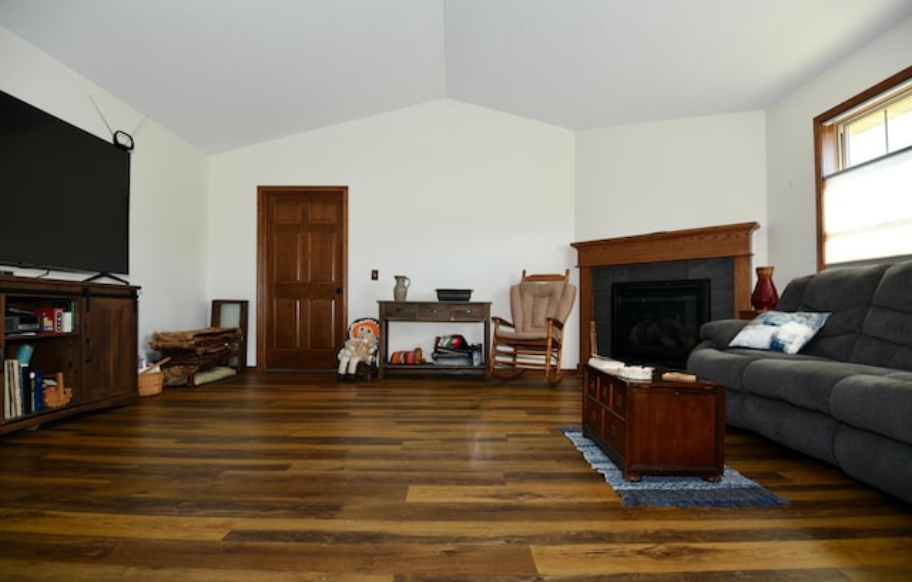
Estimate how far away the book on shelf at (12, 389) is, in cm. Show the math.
Endpoints: (11, 359), (13, 418)
Physical size ~ 30.0 cm
Size in pixels = sqrt((13 - 11)**2 + (418 - 359)**2) = 59 px
Focal length ~ 480 px
Depth = focal length * physical size / size in pixels = 480 * 30.0 / 59 = 244.1 cm
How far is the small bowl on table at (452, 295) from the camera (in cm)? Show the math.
Endpoints: (436, 295), (472, 295)
Physical size ~ 33.8 cm
Size in pixels = 472 - 436 = 36 px
Depth = focal length * physical size / size in pixels = 480 * 33.8 / 36 = 450.7 cm
